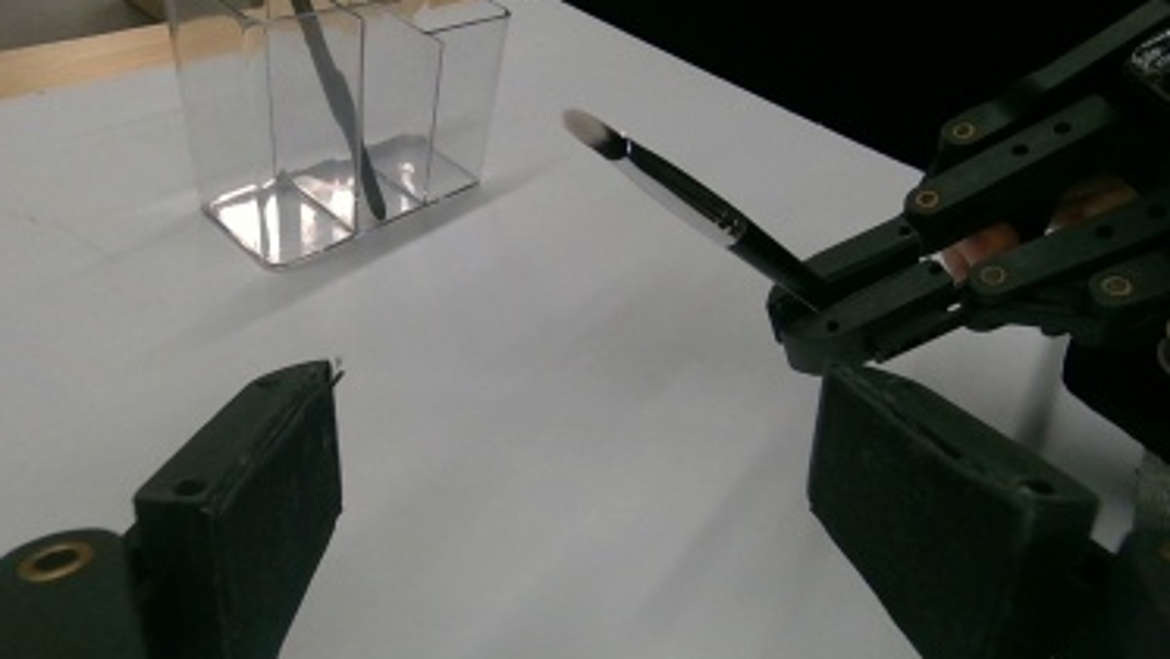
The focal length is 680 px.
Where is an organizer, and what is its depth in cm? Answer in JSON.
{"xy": [337, 80], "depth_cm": 24.5}
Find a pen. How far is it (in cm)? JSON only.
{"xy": [682, 196], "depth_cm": 12.5}
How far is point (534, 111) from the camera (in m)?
0.424
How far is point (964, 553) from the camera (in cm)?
6.9
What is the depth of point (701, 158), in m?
0.418
